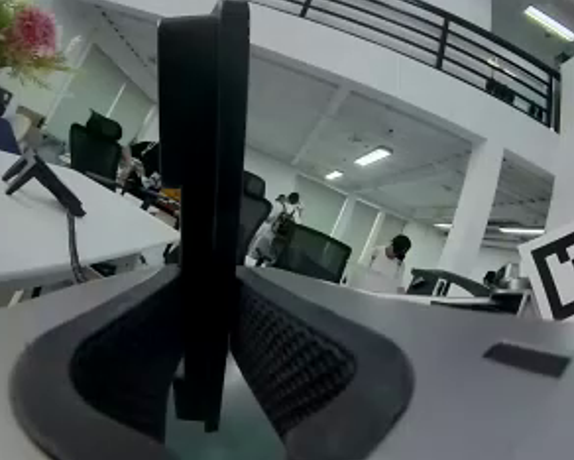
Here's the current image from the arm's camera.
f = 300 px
**Distance of the spot at (358, 185) from camera < 4 meters?**
nope

**The spot at (343, 183) from the spot at (445, 54), distance?**
roughly 3.76 meters

**Does the camera see the spot at (427, 221) from a shorter distance than the spot at (445, 54)?**
nope

**Let me know the depth of the spot at (258, 8).**
roughly 2.34 meters

**Estimate the camera's range to the spot at (443, 44).**
roughly 2.72 meters

**Next: the spot at (343, 183) or the spot at (405, 99), which is closer to the camera?**
the spot at (405, 99)

**How long would a straight line from the spot at (405, 99) to the spot at (443, 44) be?**
roughly 0.93 meters

